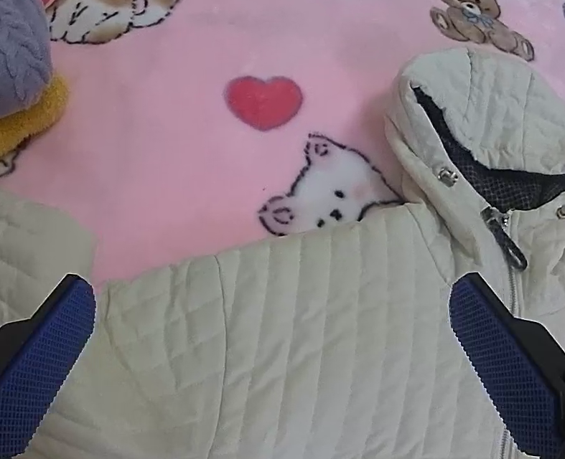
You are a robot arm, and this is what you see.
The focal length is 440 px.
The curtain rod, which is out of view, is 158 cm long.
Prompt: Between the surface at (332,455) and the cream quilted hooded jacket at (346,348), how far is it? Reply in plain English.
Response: Close to 8.5 cm.

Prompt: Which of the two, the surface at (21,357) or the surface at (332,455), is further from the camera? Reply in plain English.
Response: The more distant is the surface at (332,455).

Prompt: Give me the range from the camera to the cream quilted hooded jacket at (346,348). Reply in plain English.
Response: I'd say 32.9 cm.

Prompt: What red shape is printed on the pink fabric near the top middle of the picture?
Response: A heart

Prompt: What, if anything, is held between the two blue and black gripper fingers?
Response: The gripper is not holding anything; its fingers are apart.

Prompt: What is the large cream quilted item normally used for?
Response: Wearing to keep warm

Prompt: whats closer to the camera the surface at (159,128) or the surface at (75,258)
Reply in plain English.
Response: The surface at (75,258).

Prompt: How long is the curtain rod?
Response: The curtain rod is 158 cm long.

